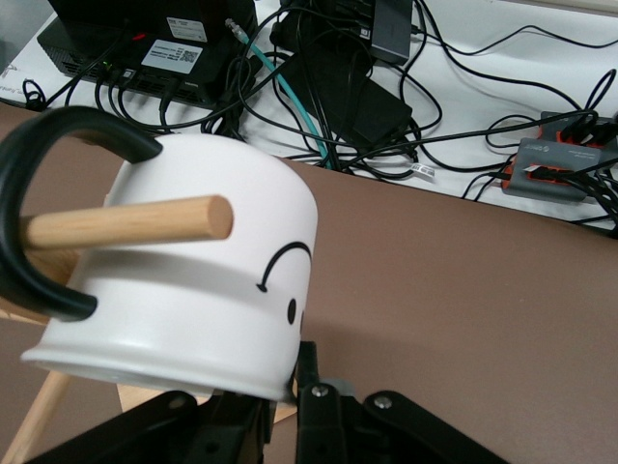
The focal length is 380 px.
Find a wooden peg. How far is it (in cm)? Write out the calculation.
Position in the image: (126, 224)
Edge pixels: (21, 230), (232, 216)
Span in the image = sqrt((232 - 21)^2 + (230 - 216)^2) = 211 px
True span ≈ 5.1 cm
Depth = focal length * true span / span in the image = 380 * 5.1 / 211 = 9.2 cm
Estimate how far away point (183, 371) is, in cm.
10.3
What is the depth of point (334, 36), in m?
0.53
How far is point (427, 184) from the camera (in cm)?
48.6
